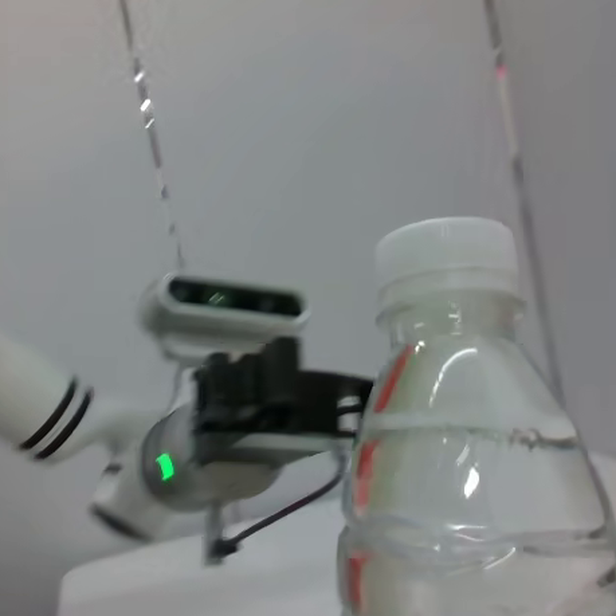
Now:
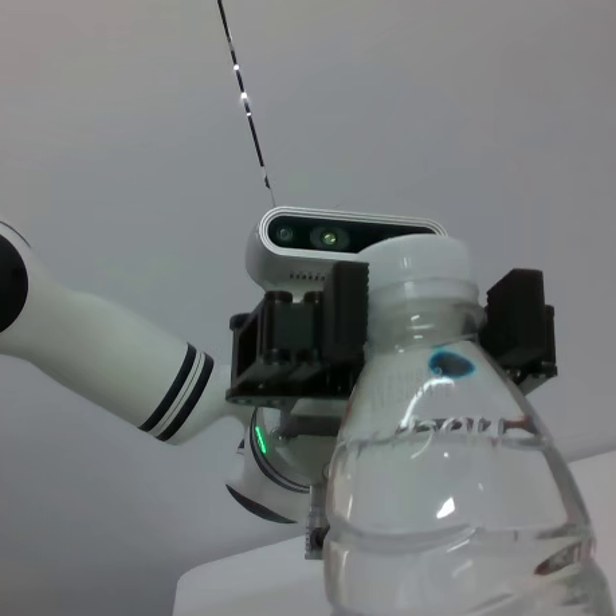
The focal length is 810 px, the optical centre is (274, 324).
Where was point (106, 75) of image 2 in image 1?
[13, 93]
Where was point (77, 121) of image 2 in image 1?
out of view
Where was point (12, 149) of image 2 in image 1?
out of view
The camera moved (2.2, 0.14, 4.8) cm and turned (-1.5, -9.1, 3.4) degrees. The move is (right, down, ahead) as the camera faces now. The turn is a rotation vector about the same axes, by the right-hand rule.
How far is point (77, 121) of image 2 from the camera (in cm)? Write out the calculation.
Same point in image 1: out of view, so can't triangulate
Estimated depth ≈ 80.2 cm
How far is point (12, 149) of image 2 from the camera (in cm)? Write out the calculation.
Same point in image 1: out of view, so can't triangulate
Estimated depth ≈ 79.9 cm
